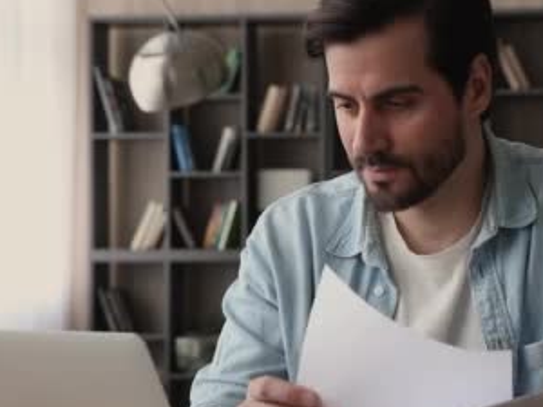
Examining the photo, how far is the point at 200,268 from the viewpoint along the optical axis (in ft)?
22.1

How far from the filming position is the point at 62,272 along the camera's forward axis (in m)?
6.54

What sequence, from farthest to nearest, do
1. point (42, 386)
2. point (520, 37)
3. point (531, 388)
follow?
point (520, 37)
point (531, 388)
point (42, 386)

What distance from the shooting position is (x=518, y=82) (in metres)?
6.20

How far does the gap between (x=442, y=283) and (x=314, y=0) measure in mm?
4621

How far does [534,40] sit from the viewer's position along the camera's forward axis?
20.9 ft

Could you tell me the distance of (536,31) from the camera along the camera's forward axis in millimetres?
6372

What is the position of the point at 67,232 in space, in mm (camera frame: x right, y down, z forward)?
(-884, 126, 6625)

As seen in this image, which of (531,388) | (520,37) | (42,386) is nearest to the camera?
(42,386)

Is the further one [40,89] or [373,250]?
[40,89]

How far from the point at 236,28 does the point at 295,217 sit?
4566 millimetres

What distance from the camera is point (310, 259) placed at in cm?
214

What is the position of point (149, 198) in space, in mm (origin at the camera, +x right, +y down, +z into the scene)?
(-549, -24, 6840)

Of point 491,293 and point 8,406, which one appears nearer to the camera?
point 8,406

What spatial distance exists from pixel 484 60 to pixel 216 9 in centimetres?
465

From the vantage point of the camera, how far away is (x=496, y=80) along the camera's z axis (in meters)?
2.23

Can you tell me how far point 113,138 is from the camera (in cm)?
654

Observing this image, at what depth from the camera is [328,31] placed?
203cm

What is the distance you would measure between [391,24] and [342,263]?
1.14 ft

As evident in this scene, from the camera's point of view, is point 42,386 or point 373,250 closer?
point 42,386

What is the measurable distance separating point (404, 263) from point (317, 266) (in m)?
0.12

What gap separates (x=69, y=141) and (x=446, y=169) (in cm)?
471

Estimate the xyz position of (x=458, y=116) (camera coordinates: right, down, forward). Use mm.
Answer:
(261, -121, 2106)
